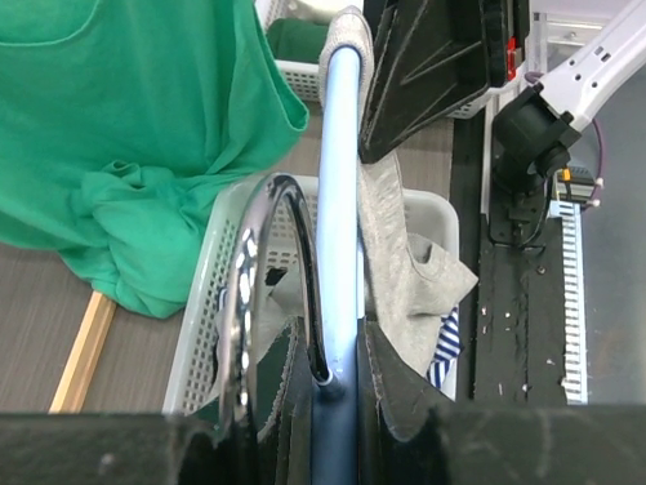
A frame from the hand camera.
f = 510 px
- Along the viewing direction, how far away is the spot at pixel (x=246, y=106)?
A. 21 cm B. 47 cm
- B
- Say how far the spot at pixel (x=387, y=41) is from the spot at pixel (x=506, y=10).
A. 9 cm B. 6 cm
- B
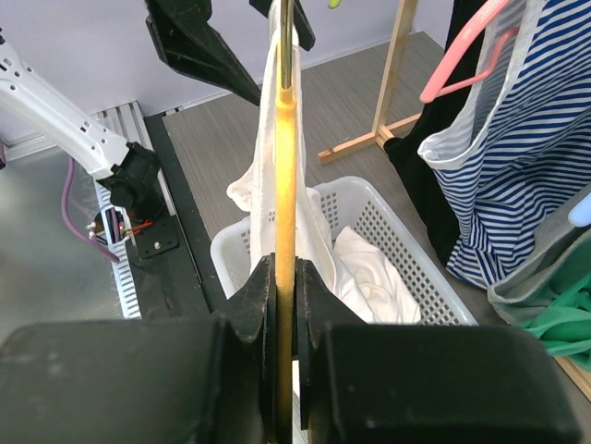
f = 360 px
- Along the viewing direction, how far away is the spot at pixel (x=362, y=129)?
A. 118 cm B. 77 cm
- B
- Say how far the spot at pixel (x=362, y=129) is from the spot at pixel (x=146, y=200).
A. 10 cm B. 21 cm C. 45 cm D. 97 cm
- C
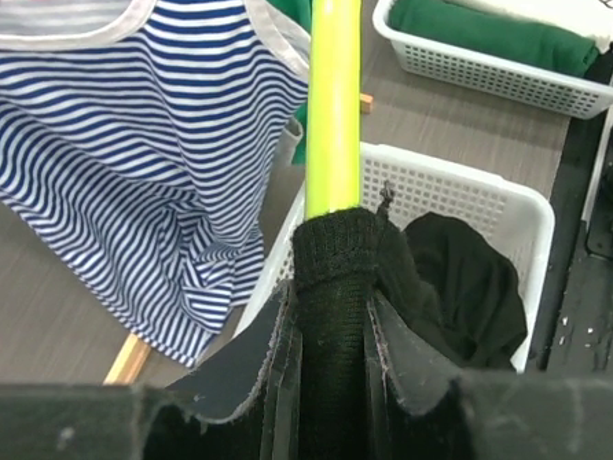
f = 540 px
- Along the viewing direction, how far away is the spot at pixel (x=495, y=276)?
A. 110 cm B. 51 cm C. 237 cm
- B
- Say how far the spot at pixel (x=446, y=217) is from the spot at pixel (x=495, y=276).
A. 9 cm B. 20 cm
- A
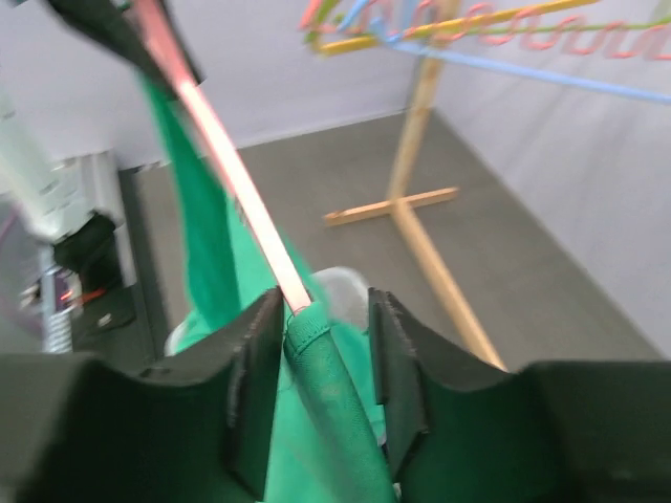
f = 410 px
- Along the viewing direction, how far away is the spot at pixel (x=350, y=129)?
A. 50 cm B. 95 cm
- B
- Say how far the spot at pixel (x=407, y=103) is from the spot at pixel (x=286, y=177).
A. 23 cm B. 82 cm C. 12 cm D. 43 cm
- D
